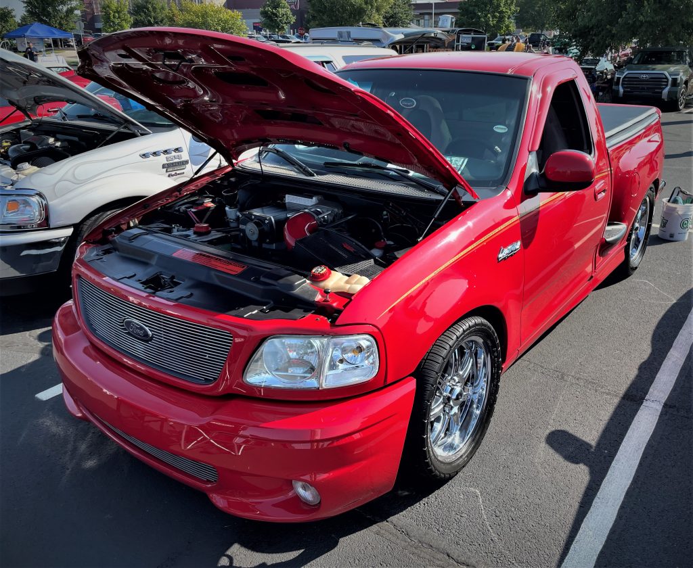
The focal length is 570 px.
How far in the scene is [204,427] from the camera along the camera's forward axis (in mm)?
2111

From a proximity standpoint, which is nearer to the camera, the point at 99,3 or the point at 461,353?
the point at 461,353

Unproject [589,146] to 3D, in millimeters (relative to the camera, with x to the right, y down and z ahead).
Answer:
(1599, -905, 3764)

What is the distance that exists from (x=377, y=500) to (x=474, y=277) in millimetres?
1129

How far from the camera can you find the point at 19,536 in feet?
8.21

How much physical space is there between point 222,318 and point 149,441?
584 millimetres

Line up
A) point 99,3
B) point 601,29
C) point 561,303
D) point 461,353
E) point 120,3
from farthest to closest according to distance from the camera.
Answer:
point 99,3
point 120,3
point 601,29
point 561,303
point 461,353

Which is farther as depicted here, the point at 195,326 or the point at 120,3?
the point at 120,3

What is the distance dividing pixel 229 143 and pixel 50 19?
4737 cm

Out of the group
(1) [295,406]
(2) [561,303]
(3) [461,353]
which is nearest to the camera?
(1) [295,406]

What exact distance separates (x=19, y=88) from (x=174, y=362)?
161 inches

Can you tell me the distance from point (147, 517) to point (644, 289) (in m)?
4.32

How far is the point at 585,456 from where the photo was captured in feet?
9.68

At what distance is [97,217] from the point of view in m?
4.52

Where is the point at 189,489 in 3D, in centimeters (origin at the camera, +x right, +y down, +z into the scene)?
(-75, 98, 273)

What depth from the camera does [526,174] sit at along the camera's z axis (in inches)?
116

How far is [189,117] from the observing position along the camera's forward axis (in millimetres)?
3330

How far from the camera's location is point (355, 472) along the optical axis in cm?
212

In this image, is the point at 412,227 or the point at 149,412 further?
the point at 412,227

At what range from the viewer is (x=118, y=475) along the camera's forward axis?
9.26 feet

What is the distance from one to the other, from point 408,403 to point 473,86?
200 centimetres

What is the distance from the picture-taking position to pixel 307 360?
2129 millimetres

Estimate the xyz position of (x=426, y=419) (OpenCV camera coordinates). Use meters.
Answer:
(0.32, 0.55, 2.33)
